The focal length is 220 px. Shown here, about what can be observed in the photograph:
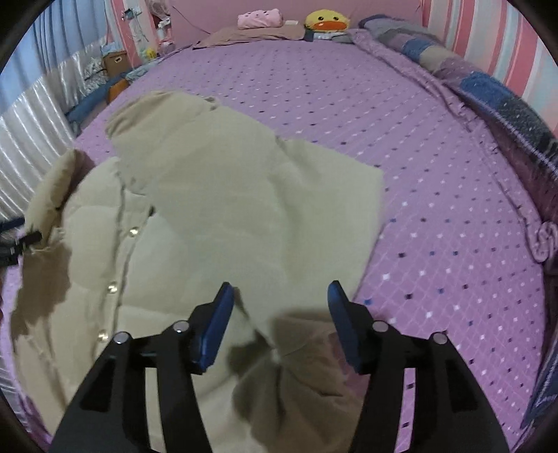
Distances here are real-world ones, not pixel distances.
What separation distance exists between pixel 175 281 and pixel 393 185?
11.99 inches

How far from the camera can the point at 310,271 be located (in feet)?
0.548

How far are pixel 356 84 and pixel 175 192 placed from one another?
57.3 cm

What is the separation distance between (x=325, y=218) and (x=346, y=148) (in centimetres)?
19.8

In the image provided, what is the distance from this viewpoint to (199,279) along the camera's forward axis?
0.182 meters

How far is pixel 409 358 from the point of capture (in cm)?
6.1

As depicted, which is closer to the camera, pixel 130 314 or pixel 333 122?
pixel 130 314

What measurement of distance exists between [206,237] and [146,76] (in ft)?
3.812

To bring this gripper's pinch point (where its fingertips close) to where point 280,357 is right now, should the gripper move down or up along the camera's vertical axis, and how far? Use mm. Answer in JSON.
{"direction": "down", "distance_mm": 61}

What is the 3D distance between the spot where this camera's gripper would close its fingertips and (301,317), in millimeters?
40

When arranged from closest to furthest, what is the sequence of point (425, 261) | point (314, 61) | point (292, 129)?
point (425, 261) → point (292, 129) → point (314, 61)

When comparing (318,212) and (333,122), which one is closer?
(318,212)

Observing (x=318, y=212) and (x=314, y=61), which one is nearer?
(x=318, y=212)

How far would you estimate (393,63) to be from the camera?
23.85 inches

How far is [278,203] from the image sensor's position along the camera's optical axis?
19.0cm

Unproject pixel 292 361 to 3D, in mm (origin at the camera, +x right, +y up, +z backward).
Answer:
(9, -98, -139)

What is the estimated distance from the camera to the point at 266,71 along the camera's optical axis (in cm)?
53.3

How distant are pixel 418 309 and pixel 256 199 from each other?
0.208 m

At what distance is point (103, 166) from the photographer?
0.956 feet

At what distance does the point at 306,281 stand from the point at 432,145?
1.331ft

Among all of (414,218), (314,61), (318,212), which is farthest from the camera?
(314,61)

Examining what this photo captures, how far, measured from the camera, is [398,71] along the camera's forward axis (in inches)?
22.72

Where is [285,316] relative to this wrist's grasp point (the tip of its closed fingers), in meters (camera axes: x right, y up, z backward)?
(0.003, -0.028, -0.024)

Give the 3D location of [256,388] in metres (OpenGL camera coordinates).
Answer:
(-0.019, -0.123, -0.134)

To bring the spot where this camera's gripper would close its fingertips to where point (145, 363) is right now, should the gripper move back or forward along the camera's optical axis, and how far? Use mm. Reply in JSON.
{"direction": "back", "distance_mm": 69}

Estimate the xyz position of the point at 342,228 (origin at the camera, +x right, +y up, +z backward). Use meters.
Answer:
(0.053, 0.002, -0.180)

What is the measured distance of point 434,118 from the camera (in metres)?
0.398
